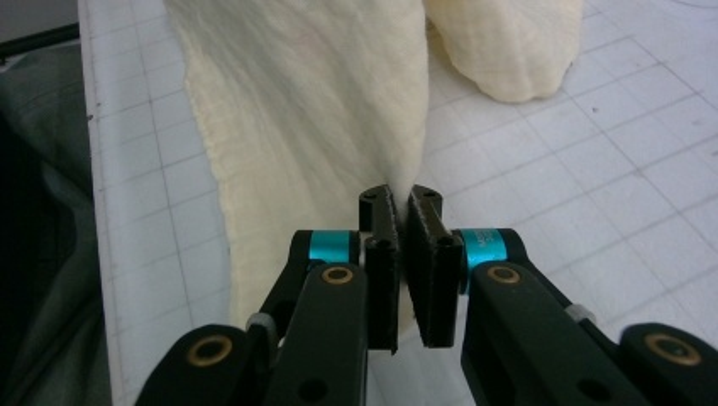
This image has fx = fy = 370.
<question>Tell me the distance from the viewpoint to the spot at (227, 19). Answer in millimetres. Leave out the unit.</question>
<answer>161</answer>
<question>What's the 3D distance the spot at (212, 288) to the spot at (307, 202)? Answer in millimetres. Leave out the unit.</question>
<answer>43</answer>
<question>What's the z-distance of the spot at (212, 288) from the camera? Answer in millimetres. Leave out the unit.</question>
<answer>122</answer>
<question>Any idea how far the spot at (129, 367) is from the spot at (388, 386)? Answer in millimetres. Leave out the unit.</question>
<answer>79</answer>
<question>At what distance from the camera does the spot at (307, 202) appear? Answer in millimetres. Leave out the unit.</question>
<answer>123</answer>
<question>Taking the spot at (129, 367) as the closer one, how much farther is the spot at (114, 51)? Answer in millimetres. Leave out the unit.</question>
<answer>70</answer>
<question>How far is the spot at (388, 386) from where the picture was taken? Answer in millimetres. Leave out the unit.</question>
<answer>106</answer>
